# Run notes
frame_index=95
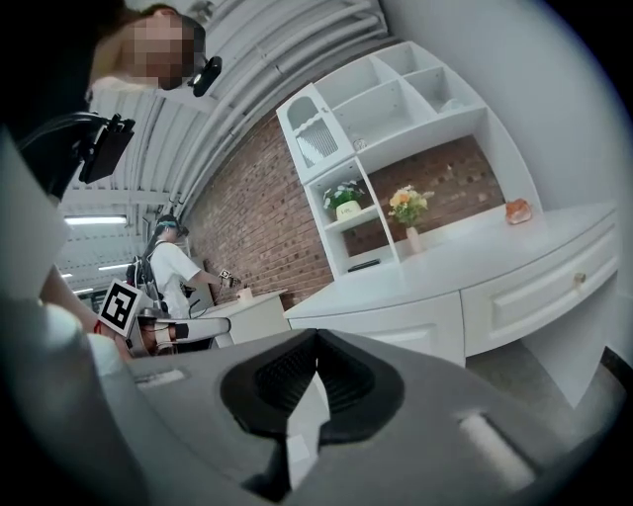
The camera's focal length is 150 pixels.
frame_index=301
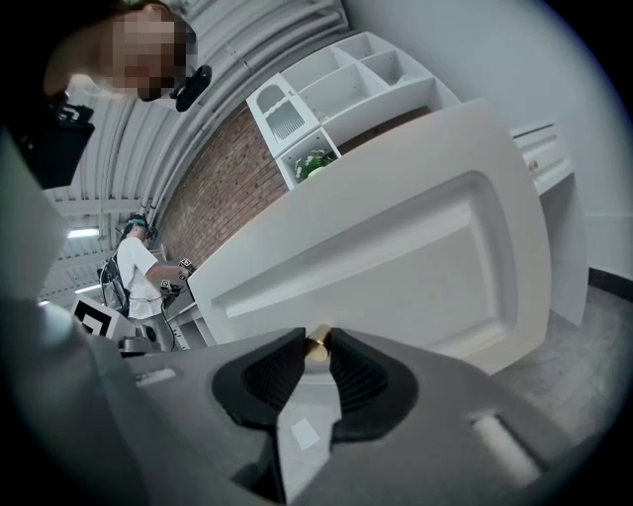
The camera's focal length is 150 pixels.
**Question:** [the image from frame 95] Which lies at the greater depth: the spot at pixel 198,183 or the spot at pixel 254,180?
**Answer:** spot at pixel 198,183

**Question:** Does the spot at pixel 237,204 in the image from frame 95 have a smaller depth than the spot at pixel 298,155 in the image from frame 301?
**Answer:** nope

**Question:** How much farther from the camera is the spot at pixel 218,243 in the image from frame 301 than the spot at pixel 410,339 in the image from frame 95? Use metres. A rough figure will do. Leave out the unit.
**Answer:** 1.2

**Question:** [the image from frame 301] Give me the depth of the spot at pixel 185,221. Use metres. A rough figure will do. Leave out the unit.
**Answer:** 1.6

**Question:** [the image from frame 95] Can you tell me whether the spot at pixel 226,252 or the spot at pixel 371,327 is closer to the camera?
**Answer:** spot at pixel 371,327

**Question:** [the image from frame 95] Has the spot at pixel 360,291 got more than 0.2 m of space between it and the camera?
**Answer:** yep

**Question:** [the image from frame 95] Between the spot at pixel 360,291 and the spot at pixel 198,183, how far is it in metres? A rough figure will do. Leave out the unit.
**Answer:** 2.5

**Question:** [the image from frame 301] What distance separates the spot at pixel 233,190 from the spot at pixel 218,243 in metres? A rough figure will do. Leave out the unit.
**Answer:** 0.6

